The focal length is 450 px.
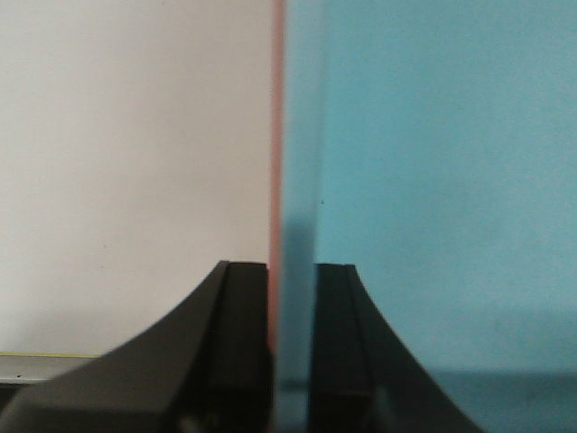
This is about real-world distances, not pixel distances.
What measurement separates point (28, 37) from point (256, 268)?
195 mm

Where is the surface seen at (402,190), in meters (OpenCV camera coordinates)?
(0.054, -0.012, 0.215)

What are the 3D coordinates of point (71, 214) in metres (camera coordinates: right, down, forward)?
(-0.119, -0.001, 0.248)

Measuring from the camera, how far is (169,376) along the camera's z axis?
66 millimetres

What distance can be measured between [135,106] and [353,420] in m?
0.207

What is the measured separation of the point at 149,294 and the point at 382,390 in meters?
0.216

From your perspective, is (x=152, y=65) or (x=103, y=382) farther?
(x=152, y=65)

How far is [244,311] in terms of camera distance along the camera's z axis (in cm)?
9.2

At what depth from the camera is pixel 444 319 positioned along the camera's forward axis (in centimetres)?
21.4

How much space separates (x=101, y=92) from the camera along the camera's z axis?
231 mm

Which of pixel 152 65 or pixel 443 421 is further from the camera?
pixel 152 65

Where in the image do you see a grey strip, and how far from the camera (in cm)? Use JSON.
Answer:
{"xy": [40, 369], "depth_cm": 26.9}

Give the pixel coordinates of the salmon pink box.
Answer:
(277, 135)

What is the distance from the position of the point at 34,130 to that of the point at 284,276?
0.700ft

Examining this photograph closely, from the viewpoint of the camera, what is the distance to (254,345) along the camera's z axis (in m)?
0.082

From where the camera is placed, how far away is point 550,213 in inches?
8.10

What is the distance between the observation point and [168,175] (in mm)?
245

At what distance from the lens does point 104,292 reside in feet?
0.858

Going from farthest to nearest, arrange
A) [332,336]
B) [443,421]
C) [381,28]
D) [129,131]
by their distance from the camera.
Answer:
1. [129,131]
2. [381,28]
3. [332,336]
4. [443,421]
